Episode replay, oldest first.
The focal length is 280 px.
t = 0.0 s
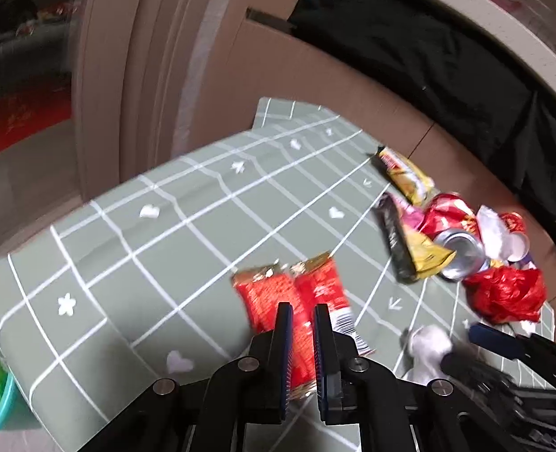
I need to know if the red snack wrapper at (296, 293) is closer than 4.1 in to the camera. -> no
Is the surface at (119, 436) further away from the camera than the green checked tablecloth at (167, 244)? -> no
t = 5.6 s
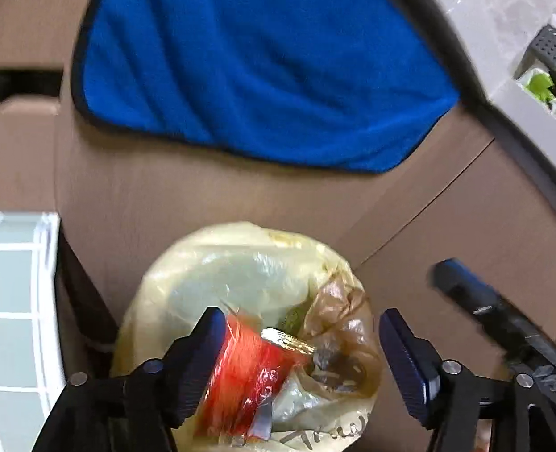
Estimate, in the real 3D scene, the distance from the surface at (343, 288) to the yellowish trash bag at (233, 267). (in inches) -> 4.5 in
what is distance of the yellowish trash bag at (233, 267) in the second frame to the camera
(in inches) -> 8.7 in
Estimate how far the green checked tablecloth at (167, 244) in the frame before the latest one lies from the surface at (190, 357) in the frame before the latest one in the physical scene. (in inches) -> 3.0 in
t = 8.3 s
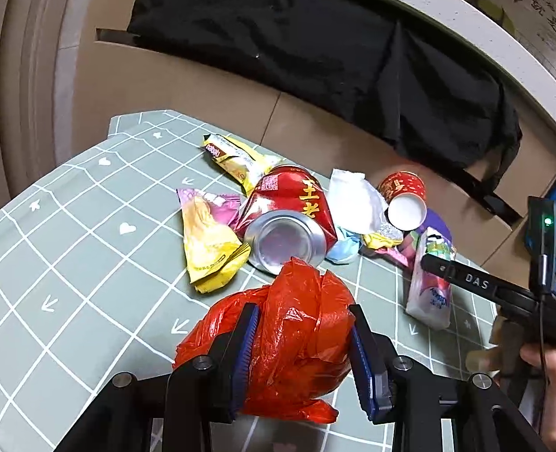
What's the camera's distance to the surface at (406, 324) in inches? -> 9.4 in
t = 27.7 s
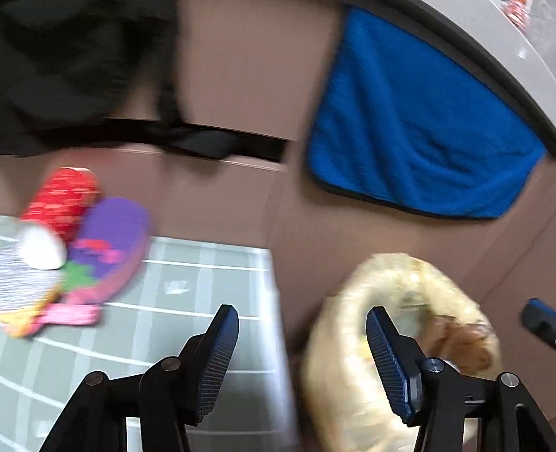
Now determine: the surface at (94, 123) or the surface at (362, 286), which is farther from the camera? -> the surface at (362, 286)
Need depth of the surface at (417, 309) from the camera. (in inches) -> 12.7 in
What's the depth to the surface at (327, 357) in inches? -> 9.0 in
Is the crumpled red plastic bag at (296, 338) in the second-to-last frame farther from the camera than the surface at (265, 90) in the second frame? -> no
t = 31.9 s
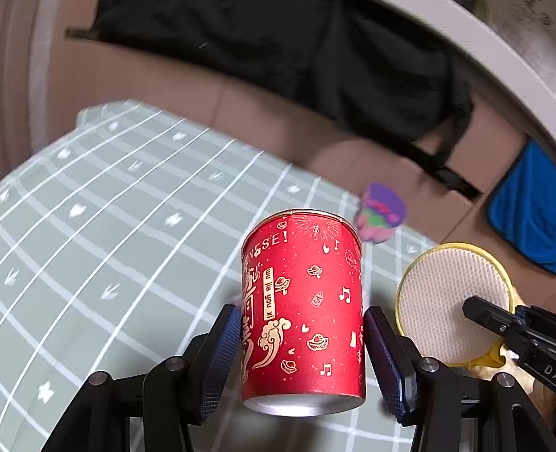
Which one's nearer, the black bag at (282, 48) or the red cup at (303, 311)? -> the red cup
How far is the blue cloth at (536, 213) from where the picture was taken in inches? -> 12.6 in
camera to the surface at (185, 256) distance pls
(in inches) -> 9.2 in
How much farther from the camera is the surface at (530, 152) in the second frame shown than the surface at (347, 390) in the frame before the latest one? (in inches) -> 1.2 in
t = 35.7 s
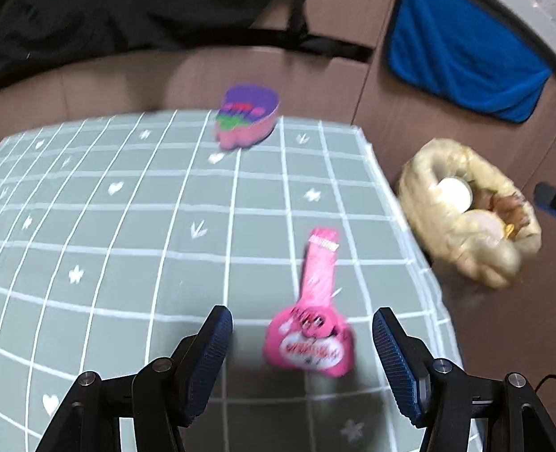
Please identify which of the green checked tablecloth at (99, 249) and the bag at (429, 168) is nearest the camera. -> the green checked tablecloth
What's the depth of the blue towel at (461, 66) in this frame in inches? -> 11.2 in
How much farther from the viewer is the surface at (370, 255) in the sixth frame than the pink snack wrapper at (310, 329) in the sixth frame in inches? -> 2.6 in
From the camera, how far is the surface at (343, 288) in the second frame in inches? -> 10.4 in
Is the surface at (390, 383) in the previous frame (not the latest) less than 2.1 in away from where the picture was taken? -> no
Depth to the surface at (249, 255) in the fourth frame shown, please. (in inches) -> 11.0 in
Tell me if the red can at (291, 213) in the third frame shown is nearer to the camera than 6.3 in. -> no
